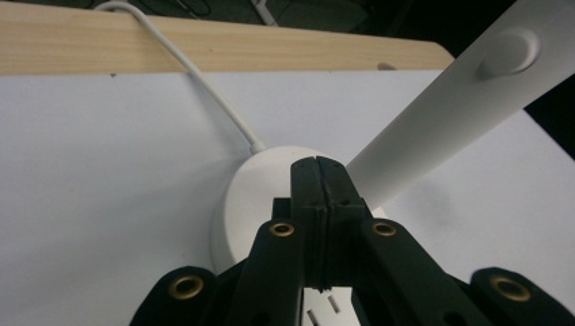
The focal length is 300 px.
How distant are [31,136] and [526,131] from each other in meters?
0.568

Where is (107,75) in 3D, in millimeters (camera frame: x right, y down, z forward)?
(-116, -57, 188)

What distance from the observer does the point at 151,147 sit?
174 millimetres

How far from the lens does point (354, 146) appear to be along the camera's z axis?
0.252 m

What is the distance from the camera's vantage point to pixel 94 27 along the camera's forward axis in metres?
0.233

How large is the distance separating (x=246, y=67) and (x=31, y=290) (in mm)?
229

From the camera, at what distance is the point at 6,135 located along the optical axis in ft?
0.477

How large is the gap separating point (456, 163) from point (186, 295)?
1.049 feet

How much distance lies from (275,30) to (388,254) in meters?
0.333

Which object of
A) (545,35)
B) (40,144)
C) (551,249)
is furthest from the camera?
(551,249)

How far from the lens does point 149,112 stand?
186 millimetres

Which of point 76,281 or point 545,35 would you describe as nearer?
point 545,35

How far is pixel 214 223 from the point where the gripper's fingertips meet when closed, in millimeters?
62

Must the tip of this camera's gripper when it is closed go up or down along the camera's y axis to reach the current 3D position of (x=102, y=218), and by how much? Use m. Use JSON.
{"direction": "down", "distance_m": 0.019}

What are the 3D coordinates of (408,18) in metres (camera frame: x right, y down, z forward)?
(0.498, -0.595, 1.201)

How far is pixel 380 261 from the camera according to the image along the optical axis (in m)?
0.060

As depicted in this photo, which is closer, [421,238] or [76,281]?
[76,281]

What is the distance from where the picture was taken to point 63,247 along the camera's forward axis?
0.130 metres

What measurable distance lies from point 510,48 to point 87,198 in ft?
0.574

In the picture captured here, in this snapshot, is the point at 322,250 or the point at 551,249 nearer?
the point at 322,250

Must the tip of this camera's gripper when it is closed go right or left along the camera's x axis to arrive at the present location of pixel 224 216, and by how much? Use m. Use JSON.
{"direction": "left", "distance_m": 0.039}

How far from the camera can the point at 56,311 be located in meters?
0.118

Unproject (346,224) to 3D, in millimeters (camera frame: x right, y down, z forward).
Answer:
(15, 16, 75)

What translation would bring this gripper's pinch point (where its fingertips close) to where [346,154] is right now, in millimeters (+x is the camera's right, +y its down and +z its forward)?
(39, -15, 129)

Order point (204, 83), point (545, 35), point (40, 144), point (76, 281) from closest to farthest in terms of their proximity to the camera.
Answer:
point (545, 35) < point (76, 281) < point (40, 144) < point (204, 83)

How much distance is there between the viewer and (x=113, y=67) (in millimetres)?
221

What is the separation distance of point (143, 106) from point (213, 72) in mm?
65
